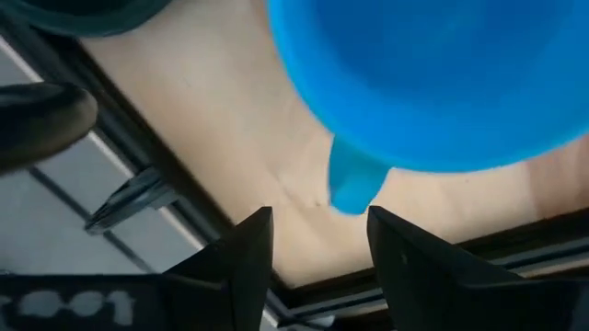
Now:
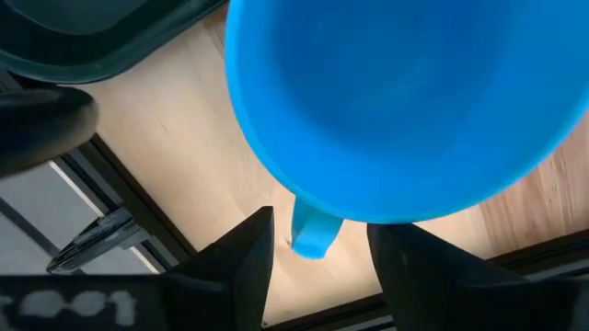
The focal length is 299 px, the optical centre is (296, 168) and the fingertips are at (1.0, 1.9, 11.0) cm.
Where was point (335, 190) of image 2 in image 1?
[381, 139]
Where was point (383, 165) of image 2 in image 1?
[432, 114]
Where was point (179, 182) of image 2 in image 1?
[205, 141]
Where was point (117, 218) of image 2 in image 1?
[146, 178]
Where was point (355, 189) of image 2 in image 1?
[403, 139]
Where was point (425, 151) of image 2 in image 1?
[481, 96]
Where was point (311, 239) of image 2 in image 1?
[350, 195]
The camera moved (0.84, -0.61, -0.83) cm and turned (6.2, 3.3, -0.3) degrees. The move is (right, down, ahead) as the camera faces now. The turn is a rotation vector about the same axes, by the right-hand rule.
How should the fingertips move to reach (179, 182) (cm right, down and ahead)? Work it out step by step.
Match in image 1: (205, 141)
Lens distortion: small
With the camera's turn undone = (205, 141) rotated by (-6.2, -3.3, 0.3) degrees = (186, 173)
Disparity in y = 173 - 182 = -9 px, too small to triangulate
Estimated depth: about 19.1 cm
Right of the camera = (x - centre x) * depth / focal length = (179 - 296) * 19.1 / 299 = -7.5 cm
Down from the camera = (y - centre y) * depth / focal length = (182 - 168) * 19.1 / 299 = 0.9 cm
Offset = (right, down, depth) - fingertips = (-7.5, 0.9, 19.1) - (1.0, 1.9, 11.0) = (-8.5, -1.0, 8.1) cm
Would the fingertips close on that exact spot? no
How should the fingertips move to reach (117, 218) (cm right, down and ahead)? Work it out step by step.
Match in image 1: (146, 178)
Lens distortion: small
With the camera's turn undone = (146, 178) rotated by (-6.2, -3.3, 0.3) degrees = (122, 211)
Disparity in y = 211 - 218 = -7 px, too small to triangulate
Estimated depth: about 17.7 cm
Right of the camera = (x - centre x) * depth / focal length = (117 - 296) * 17.7 / 299 = -10.6 cm
Down from the camera = (y - centre y) * depth / focal length = (218 - 168) * 17.7 / 299 = 3.0 cm
Offset = (right, down, depth) - fingertips = (-10.6, 3.0, 17.7) - (1.0, 1.9, 11.0) = (-11.6, 1.1, 6.7) cm
Would the fingertips close on that exact spot? no
